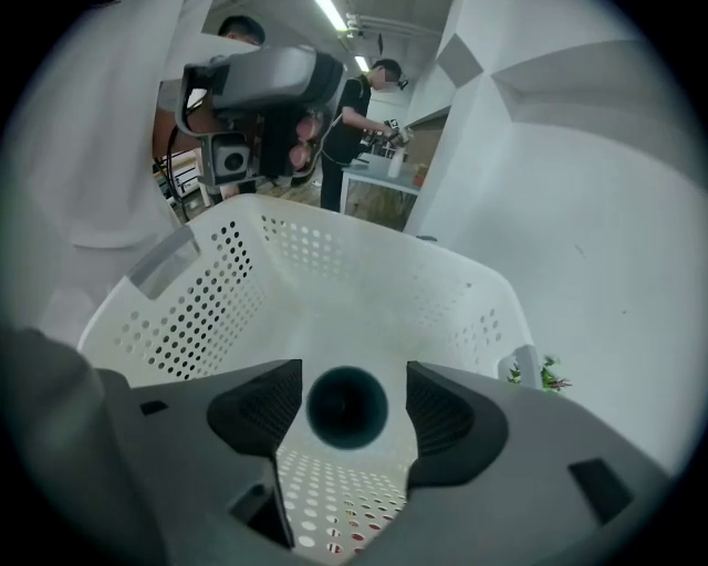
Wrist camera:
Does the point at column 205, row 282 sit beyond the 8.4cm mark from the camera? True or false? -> True.
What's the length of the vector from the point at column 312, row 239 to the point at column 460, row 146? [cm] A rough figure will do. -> 88cm.
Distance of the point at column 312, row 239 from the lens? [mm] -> 208mm.
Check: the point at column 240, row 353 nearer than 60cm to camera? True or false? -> True.
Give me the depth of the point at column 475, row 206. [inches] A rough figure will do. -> 28in.
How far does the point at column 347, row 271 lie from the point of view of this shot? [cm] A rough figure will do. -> 23cm.
